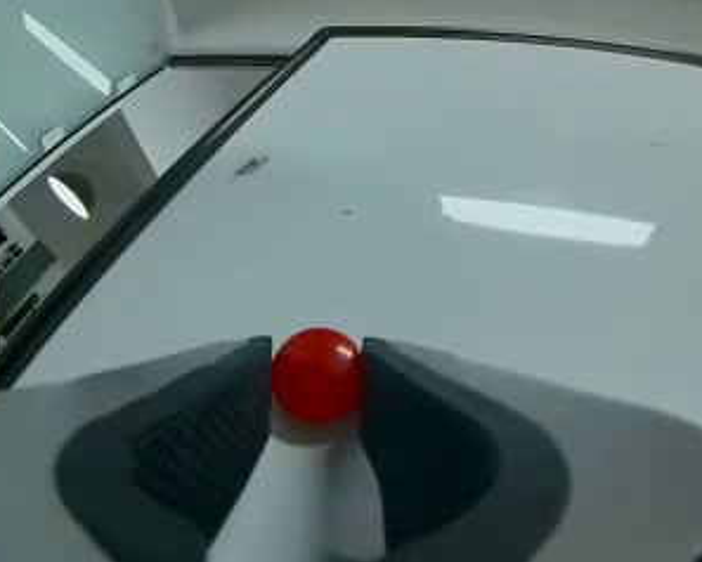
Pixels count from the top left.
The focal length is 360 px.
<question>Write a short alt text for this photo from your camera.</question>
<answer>A gripper's two dark fingers on either side of a round red object in front of a glossy white board.</answer>
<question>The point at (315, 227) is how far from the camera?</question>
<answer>16.2 cm</answer>
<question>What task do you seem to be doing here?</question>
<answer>You seem to be placing a round red object on a white board or removing it from there.</answer>
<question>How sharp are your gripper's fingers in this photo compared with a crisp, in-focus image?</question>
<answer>Somewhat blurry and soft</answer>
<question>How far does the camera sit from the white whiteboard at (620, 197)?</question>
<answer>14.9 cm</answer>
